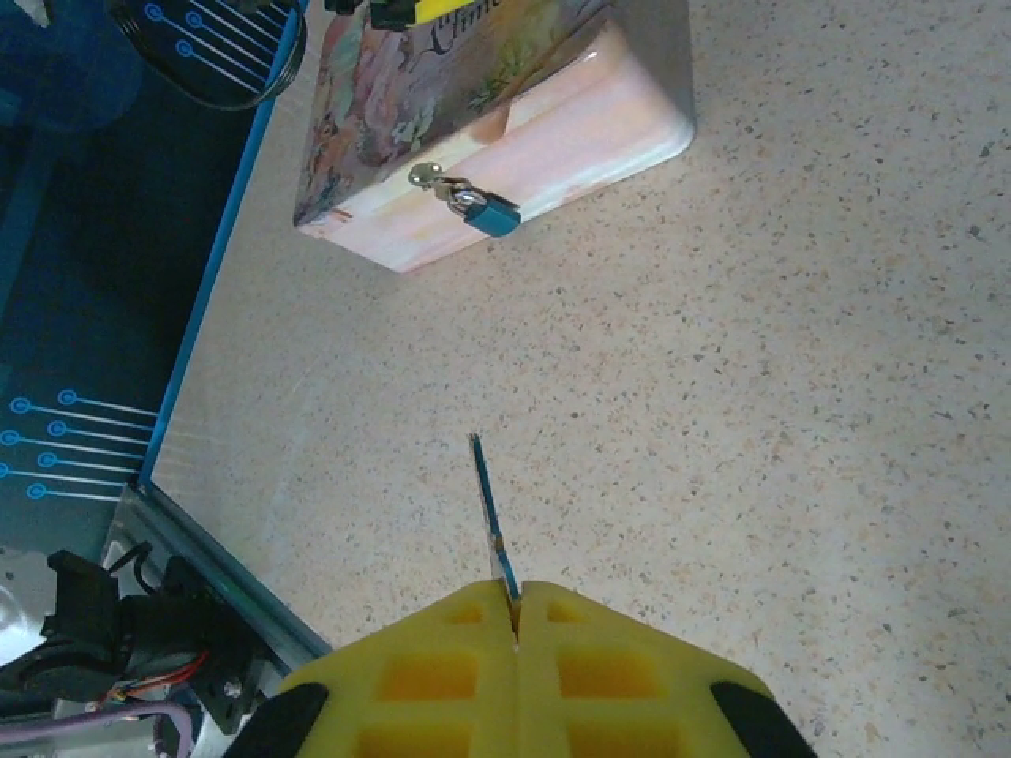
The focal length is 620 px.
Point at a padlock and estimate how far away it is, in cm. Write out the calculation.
Location: (482, 210)
Edges: (409, 172), (515, 226)
Apparent size = √((515 − 409)² + (226 − 172)²) = 119 px
Physical size ≈ 7.0 cm
Depth = focal length × physical size / apparent size = 620 × 7.0 / 119 = 36.5 cm
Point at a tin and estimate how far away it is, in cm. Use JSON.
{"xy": [553, 111], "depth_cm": 28.6}
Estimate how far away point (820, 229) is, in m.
0.258
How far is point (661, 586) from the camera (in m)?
0.268
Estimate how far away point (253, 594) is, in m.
0.491
